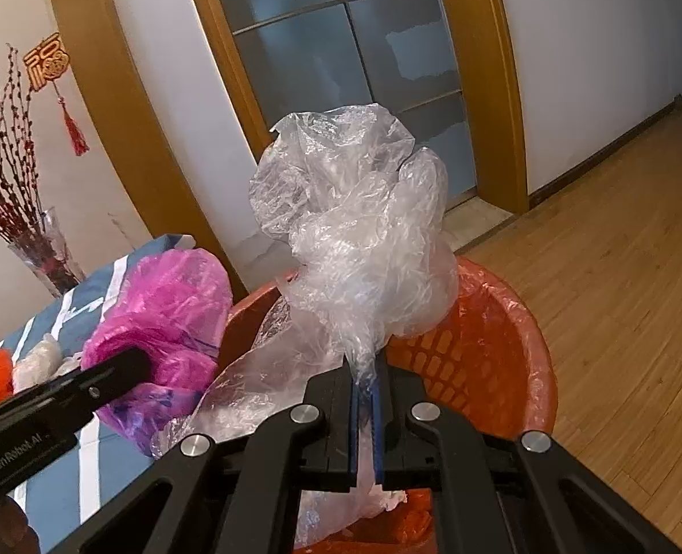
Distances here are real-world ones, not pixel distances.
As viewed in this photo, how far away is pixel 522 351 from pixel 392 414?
0.159m

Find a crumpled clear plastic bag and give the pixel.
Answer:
(360, 226)

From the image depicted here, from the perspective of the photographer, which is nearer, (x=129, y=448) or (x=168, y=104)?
(x=129, y=448)

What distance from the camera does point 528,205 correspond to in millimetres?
1481

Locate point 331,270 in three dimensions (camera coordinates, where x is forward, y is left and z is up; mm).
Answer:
(121, 3, 2)

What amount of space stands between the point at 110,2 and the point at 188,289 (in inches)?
35.18

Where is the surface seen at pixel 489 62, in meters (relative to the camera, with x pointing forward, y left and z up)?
(1.110, -0.573, 0.835)

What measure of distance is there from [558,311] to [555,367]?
0.231 metres

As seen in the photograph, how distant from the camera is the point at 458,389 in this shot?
14.68 inches

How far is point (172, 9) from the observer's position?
24.43 inches

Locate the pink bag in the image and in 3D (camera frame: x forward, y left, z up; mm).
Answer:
(165, 324), at (168, 92, -26)

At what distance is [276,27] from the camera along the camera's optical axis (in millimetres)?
992

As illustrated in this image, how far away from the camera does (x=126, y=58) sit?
24.73 inches

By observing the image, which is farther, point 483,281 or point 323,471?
point 483,281

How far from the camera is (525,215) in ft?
4.831

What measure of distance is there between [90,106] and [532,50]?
1.580 metres

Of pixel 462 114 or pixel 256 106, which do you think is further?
pixel 462 114

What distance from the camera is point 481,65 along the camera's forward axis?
1.159 meters

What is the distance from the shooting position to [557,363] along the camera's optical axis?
90.0 cm
